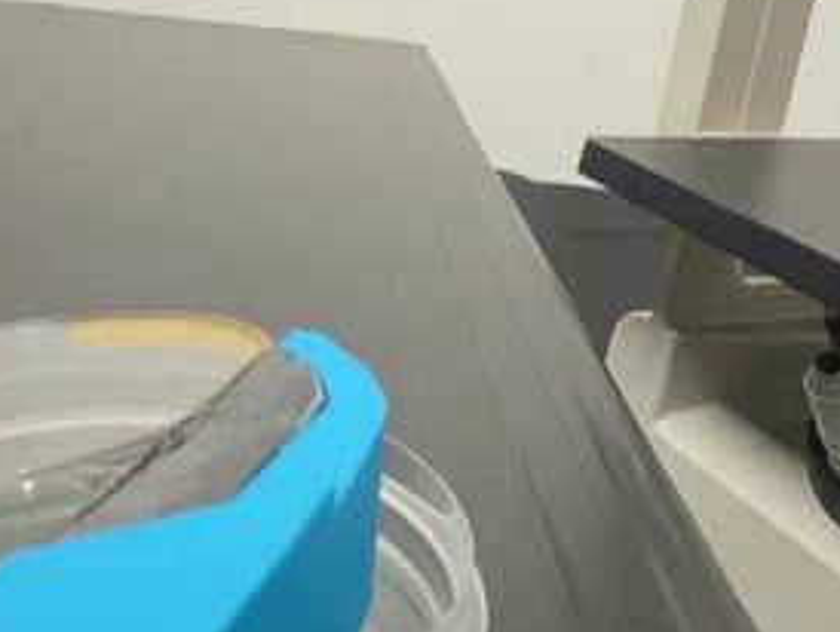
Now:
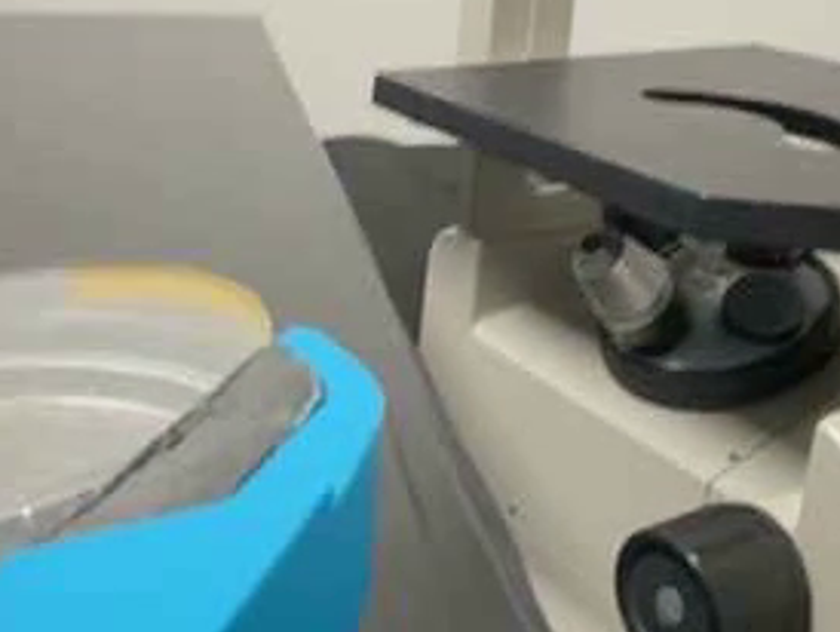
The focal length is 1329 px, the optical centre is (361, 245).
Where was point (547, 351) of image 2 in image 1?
[744, 464]
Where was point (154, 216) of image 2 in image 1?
[353, 282]
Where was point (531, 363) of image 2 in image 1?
[726, 477]
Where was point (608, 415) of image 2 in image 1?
[821, 552]
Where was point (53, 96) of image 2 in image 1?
[227, 124]
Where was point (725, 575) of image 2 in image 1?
out of view
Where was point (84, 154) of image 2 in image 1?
[267, 197]
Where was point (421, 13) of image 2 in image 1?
[569, 56]
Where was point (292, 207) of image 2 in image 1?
[500, 286]
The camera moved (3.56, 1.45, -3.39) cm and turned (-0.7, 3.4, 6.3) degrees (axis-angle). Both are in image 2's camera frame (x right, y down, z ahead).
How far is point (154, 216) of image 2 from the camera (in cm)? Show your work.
Same point in image 1: (353, 282)
Lens distortion: small
Corrected for the turn = (353, 282) rotated by (0.7, -3.4, -6.3) degrees = (277, 271)
Disparity in x = 277 − 154 = 123 px
Pixels from centre = 277 − 361 = -84 px
Depth = (focal length × move right − pixels from centre × move ahead) ÷ disparity = (1329 × 3.56 − (-84) × (-3.39)) ÷ 123 = (4731.24 − 284.76) ÷ 123 = 4446.48 ÷ 123 = 36.2 cm
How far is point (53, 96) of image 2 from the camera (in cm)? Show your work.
Same point in image 1: (227, 124)
Lens distortion: small
Corrected for the turn = (227, 124) rotated by (0.7, -3.4, -6.3) degrees = (133, 127)
Disparity in x = 133 − 53 = 80 px
Pixels from centre = 133 − 361 = -228 px
Depth = (focal length × move right − pixels from centre × move ahead) ÷ disparity = (1329 × 3.56 − (-228) × (-3.39)) ÷ 80 = (4731.24 − 772.92) ÷ 80 = 3958.32 ÷ 80 = 49.5 cm
